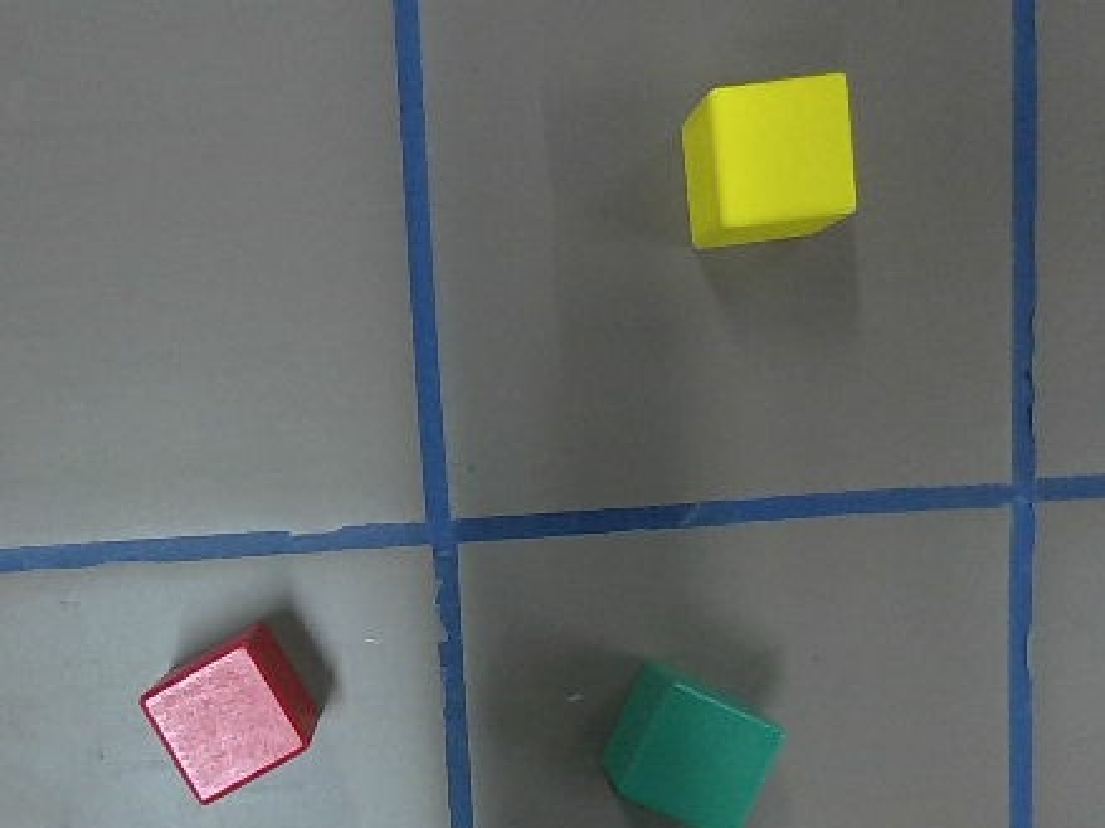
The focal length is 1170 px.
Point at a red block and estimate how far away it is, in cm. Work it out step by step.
Pixel: (232, 716)
Endpoints: (200, 658), (266, 768)
Size in the image = sqrt((266 - 200)^2 + (768 - 658)^2) = 128 px
Actual size ≈ 4.8 cm
Distance = focal length * actual size / size in the image = 1170 * 4.8 / 128 = 43.9 cm
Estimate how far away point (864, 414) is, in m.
0.474
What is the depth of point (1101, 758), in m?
0.493
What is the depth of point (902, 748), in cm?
49.2
